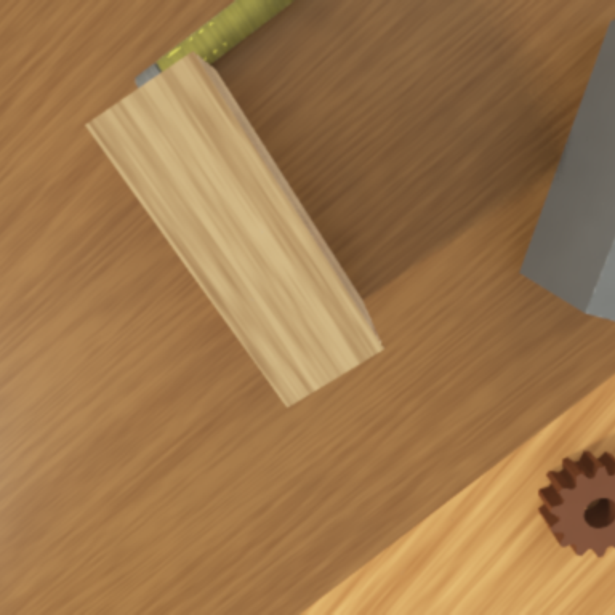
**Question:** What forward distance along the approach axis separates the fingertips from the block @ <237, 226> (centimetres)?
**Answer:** ~9.7 centimetres

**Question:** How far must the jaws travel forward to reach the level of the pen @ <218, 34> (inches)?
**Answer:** ~5.8 inches

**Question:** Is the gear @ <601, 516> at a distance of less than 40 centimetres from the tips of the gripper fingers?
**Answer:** Yes

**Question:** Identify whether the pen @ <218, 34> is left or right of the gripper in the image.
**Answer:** Left

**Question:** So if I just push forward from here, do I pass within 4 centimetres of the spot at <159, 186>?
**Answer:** No

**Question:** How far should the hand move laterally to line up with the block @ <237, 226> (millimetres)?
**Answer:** 19 millimetres left

